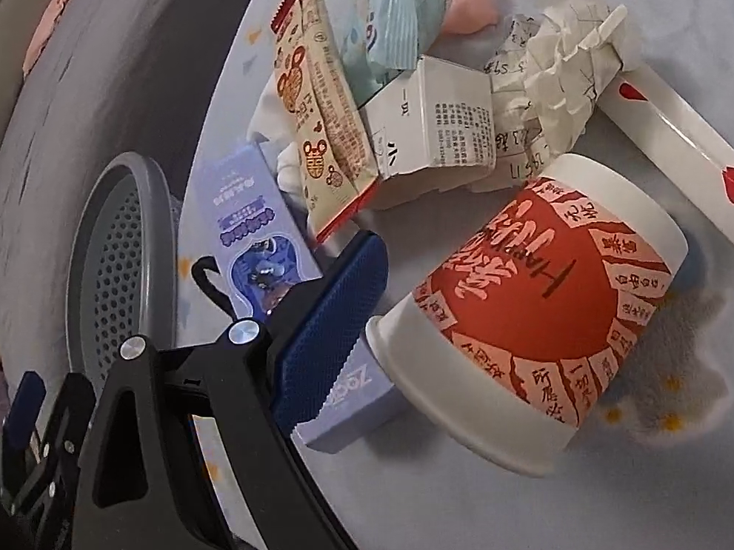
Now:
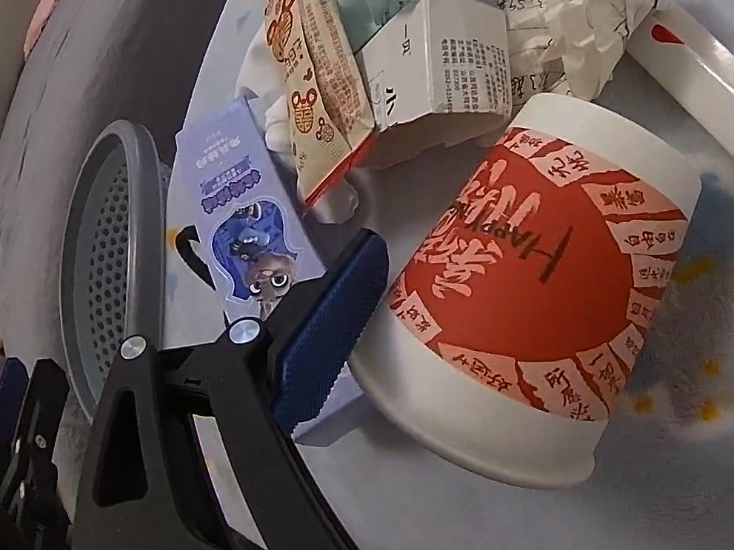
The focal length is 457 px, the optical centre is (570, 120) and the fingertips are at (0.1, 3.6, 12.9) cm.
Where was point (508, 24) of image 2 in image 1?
[493, 87]
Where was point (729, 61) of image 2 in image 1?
[689, 114]
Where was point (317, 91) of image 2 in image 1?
[326, 142]
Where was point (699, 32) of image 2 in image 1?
[662, 88]
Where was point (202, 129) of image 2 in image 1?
[218, 169]
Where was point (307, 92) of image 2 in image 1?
[318, 142]
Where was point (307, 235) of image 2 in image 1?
[317, 265]
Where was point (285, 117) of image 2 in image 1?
[296, 162]
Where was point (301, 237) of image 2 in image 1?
[312, 268]
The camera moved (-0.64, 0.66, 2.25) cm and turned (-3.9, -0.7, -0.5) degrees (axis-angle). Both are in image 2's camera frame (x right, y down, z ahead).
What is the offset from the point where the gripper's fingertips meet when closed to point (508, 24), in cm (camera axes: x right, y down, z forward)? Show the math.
Same point in image 1: (493, 87)
Lens distortion: small
Without the rotation = (493, 87) rotated by (3.9, 0.7, 0.5) degrees = (499, 55)
Shift in y = 55 - 24 = 31 px
Pixels from centre = 55 - 120 = -65 px
Depth = (focal length * move down - pixels from centre * move ahead) / shift = (457 * 0.66 - (-65) * 2.25) / 31 = (301.62 - (-146.25)) / 31 = 447.87 / 31 = 14.4 cm
Right of the camera = (x - centre x) * depth / focal length = (508 - 570) * 14.4 / 457 = -2.0 cm
Down from the camera = (y - centre y) * depth / focal length = (24 - 120) * 14.4 / 457 = -3.0 cm
Offset = (right, down, depth) - fingertips = (-2.0, -3.0, 14.4) - (0.1, 3.6, 12.9) = (-2.1, -6.6, 1.5) cm
Between the fingers? no
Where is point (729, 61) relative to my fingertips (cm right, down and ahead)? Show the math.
Same point in image 1: (689, 114)
Lens distortion: too large to triangulate
Depth by eye ~ 14.8 cm
Right of the camera ~ 5.4 cm
Down from the camera ~ -2.0 cm
Offset = (right, down, depth) - fingertips = (5.4, -2.0, 14.8) - (0.1, 3.6, 12.9) = (5.3, -5.6, 1.9) cm
Between the fingers? no
